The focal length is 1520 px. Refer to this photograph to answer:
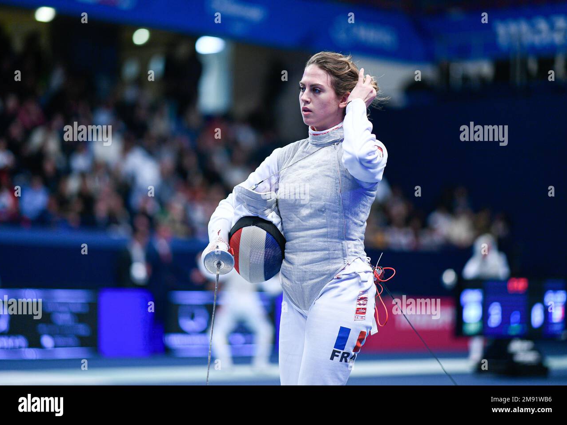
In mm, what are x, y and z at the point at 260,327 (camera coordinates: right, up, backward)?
(-253, -1283, -17016)

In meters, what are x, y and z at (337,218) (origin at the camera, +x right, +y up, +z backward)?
(0.21, -0.02, -5.89)

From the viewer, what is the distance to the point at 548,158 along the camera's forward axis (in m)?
27.4

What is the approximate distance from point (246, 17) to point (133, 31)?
31.3 feet

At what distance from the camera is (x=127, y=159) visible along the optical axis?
23.7 m

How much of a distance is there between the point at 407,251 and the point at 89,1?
6.92 meters

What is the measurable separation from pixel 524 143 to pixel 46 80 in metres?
8.74

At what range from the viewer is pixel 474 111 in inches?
1122

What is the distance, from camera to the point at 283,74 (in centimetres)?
1580

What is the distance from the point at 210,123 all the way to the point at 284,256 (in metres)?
23.7

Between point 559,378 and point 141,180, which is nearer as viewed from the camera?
point 559,378

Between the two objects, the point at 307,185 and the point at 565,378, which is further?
the point at 565,378

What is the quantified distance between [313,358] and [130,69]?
27638 mm

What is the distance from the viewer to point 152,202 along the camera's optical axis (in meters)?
22.3

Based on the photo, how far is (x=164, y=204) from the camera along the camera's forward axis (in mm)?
23142

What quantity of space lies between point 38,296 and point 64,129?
6265 millimetres

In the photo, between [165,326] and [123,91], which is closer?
[165,326]

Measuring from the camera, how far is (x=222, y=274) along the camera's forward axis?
6180 mm

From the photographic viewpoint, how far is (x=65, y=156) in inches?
874

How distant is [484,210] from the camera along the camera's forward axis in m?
26.0

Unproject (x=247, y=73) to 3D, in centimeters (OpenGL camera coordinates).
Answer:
(-83, 323, -3547)

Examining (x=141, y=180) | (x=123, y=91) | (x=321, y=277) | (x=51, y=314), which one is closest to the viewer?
(x=321, y=277)

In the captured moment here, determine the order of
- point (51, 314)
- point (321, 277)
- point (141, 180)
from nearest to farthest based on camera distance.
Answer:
point (321, 277), point (51, 314), point (141, 180)
